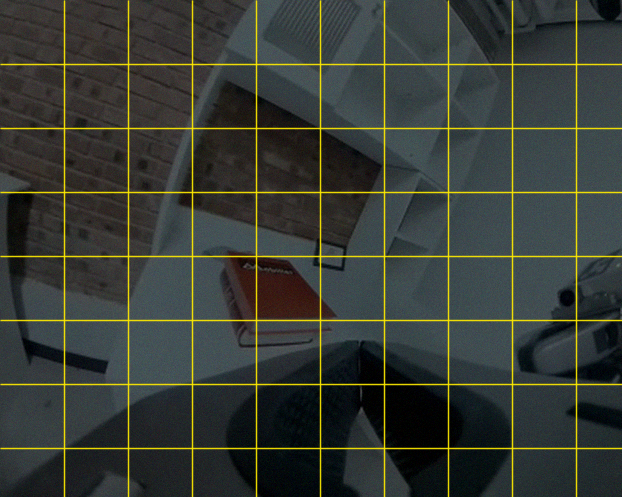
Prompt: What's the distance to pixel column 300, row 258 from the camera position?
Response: 95.1 cm.

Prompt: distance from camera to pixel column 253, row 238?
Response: 85.6 cm.

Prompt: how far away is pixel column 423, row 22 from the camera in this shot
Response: 62.3 cm.

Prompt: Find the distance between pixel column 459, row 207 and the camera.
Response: 117.4 cm.

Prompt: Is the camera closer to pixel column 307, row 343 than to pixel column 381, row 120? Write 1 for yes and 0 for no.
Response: 1

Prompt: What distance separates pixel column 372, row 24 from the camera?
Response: 46.1 cm.

